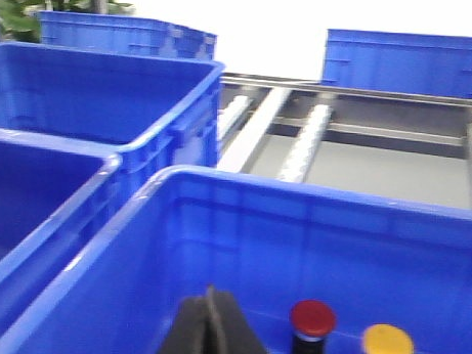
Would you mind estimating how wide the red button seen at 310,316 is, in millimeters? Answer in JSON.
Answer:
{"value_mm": 35}
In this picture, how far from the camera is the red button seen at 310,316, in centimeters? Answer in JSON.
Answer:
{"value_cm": 39.3}
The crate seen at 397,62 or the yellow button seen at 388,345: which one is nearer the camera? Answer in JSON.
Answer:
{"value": "yellow button"}
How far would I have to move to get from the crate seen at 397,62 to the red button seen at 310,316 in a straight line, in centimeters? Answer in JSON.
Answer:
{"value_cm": 70.8}
